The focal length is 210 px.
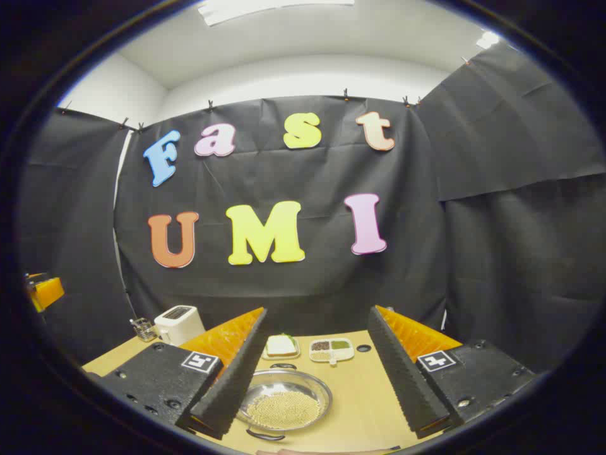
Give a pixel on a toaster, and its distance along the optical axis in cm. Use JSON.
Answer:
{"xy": [178, 323], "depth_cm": 56.8}

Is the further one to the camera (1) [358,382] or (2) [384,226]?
(2) [384,226]

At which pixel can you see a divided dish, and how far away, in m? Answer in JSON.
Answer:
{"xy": [331, 349], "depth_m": 0.608}

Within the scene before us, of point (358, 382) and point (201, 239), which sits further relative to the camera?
point (201, 239)

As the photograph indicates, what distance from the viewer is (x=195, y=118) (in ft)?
3.21

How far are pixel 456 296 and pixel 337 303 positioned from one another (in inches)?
23.67

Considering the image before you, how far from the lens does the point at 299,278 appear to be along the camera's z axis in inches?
35.45

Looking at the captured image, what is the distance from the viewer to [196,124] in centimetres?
97.9

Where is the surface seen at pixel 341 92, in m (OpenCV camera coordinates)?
(0.252, -1.083, 1.118)

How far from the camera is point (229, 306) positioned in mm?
880

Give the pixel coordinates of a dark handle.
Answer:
(264,436)

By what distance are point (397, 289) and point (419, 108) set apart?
123.5 centimetres

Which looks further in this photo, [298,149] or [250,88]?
[250,88]

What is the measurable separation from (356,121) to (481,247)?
97.8 cm

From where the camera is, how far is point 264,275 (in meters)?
0.91

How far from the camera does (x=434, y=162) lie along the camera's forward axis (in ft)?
2.93

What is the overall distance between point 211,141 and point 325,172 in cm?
68.4

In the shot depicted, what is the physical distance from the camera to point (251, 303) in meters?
0.89

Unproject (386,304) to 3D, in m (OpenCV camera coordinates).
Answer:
(0.403, 0.424, 0.864)

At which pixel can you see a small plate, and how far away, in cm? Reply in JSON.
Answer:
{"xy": [284, 356], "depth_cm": 57.4}

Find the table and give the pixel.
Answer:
(355,404)

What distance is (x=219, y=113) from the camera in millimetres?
1026
